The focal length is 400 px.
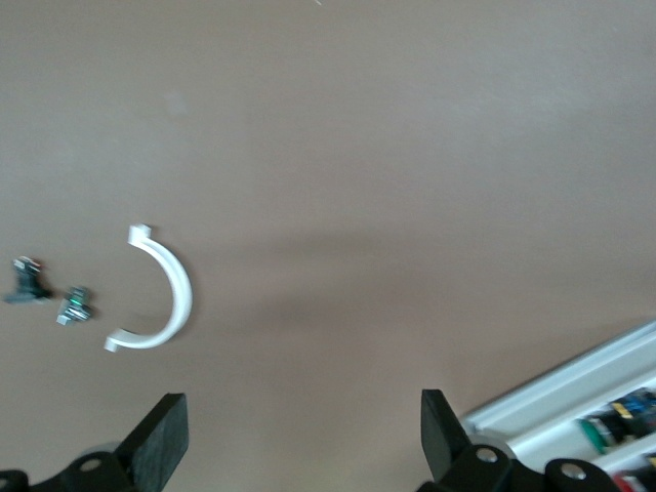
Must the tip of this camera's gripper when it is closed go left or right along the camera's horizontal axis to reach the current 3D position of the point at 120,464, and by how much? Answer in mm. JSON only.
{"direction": "left", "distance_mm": 47}

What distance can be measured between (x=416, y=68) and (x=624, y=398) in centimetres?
41.7

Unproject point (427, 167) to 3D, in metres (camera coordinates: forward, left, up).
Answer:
(0.474, -0.116, 0.099)

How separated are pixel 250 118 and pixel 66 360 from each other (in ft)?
1.55

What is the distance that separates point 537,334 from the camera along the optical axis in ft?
1.63

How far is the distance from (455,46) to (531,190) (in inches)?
7.30

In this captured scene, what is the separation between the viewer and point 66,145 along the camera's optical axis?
0.53m

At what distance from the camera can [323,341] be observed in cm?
54.2

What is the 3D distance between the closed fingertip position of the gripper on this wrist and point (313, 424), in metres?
0.45

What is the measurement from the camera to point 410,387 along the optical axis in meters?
0.54

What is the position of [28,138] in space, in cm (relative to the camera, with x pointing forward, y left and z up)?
(54.1, 41.6, 15.3)

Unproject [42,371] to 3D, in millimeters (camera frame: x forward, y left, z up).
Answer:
(622, 456, -191)

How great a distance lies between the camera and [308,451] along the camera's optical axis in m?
0.58

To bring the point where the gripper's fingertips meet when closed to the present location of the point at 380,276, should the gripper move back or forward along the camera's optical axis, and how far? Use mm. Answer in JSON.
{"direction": "forward", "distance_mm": 347}

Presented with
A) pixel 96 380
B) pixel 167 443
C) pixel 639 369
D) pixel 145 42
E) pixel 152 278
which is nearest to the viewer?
pixel 167 443

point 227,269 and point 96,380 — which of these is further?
point 96,380

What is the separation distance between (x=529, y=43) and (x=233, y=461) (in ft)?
2.25

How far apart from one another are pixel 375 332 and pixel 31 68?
57.2 centimetres

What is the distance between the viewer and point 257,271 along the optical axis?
1.751 ft

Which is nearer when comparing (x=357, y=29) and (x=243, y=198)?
(x=357, y=29)

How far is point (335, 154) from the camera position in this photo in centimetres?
48.7

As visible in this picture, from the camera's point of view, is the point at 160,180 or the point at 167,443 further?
the point at 160,180

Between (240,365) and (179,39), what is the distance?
436mm

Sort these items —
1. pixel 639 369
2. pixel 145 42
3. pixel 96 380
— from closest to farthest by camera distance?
pixel 639 369 → pixel 145 42 → pixel 96 380

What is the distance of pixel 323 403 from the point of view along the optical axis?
1.844ft

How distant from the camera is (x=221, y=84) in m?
0.49

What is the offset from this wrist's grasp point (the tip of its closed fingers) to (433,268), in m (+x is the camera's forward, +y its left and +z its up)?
(0.335, -0.138, 0.040)
